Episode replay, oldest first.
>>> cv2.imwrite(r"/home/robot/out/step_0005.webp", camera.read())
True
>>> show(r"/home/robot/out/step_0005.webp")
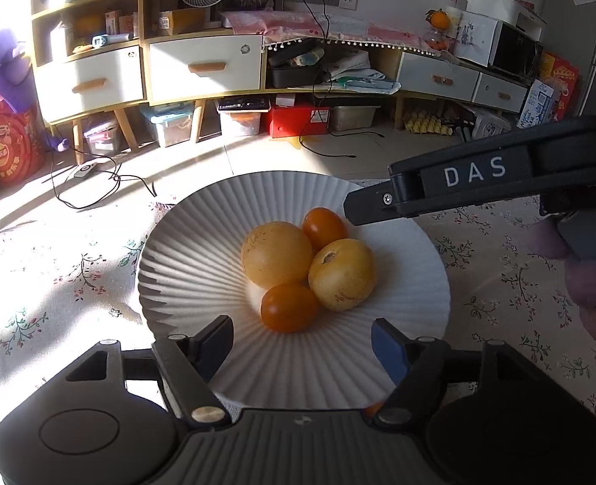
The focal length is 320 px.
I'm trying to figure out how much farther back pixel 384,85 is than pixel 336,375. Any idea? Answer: 0.88m
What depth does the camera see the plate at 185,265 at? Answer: 0.21m
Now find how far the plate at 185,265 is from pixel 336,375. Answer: 0.12m
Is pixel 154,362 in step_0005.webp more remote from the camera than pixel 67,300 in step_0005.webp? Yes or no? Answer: no
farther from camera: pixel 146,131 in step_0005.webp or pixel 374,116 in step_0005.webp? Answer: pixel 374,116 in step_0005.webp
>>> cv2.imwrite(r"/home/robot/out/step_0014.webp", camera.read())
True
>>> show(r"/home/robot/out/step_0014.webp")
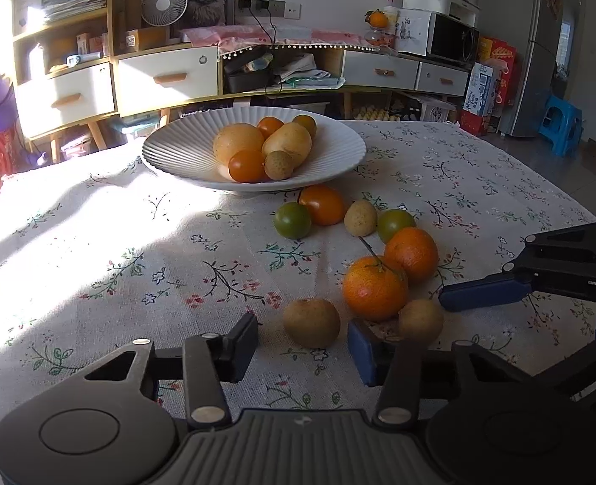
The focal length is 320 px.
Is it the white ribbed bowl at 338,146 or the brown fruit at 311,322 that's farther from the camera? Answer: the white ribbed bowl
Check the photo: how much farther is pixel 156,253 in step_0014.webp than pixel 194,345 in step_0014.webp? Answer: 0.10m
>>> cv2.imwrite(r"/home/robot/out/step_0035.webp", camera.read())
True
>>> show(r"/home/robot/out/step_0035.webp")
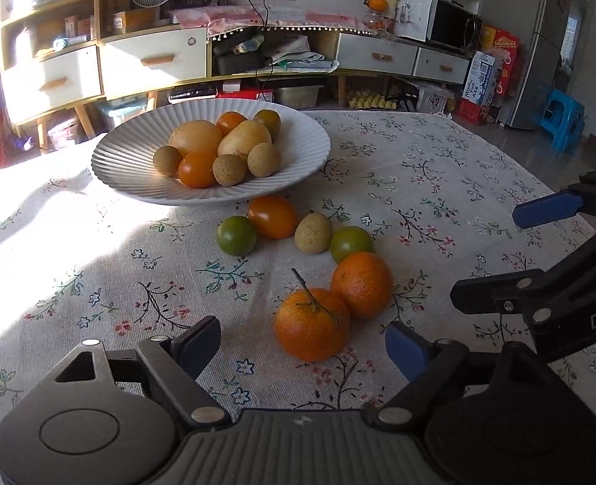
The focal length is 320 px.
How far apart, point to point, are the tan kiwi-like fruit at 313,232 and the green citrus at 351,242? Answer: 0.03m
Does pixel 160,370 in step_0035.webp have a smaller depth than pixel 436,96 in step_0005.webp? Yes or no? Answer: yes
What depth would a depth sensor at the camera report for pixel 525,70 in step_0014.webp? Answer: 1.42m
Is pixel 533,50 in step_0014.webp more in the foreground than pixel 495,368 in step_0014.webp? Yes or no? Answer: no
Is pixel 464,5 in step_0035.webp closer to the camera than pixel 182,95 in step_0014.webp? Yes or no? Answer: no
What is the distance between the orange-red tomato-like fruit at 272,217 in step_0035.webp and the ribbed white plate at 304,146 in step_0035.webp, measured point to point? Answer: 0.09m
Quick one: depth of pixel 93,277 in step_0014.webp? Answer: 0.17m
